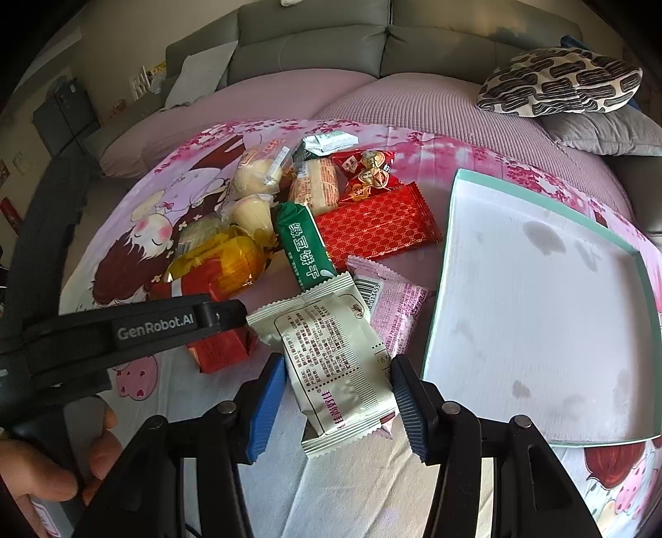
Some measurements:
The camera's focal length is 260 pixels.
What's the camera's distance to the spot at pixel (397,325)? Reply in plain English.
The camera is 5.7in from the spot at pixel (397,325).
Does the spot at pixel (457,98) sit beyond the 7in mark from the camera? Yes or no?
Yes.
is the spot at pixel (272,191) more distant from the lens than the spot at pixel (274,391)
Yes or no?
Yes.
